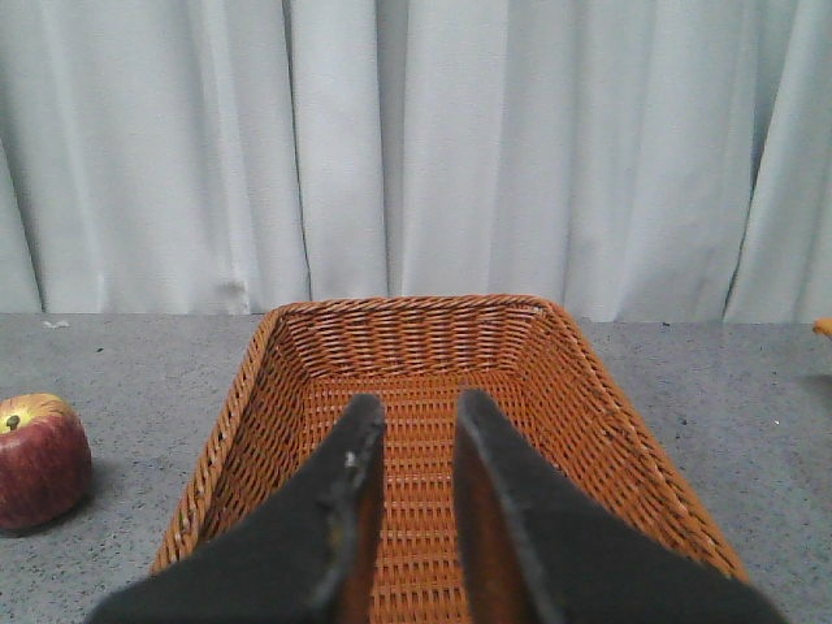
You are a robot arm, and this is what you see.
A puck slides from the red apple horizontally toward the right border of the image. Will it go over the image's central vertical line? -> Yes.
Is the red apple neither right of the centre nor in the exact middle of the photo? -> Yes.
